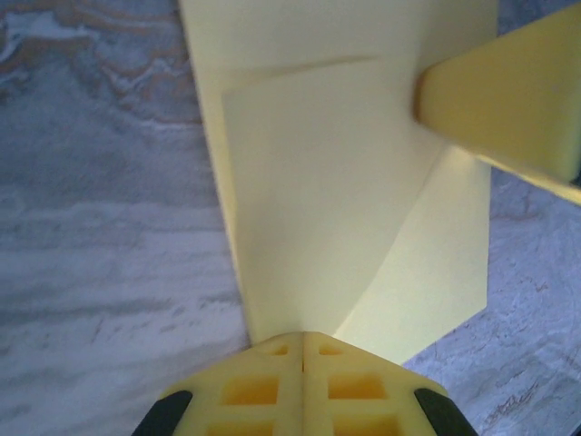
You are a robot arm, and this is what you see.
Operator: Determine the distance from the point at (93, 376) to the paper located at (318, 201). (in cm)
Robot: 6.0
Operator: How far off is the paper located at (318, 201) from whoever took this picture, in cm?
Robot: 8.7
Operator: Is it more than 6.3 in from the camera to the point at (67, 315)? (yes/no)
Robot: no
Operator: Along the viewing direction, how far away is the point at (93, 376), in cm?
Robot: 6.9
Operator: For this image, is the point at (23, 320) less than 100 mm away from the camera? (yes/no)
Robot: yes
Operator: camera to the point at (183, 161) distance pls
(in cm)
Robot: 6.9
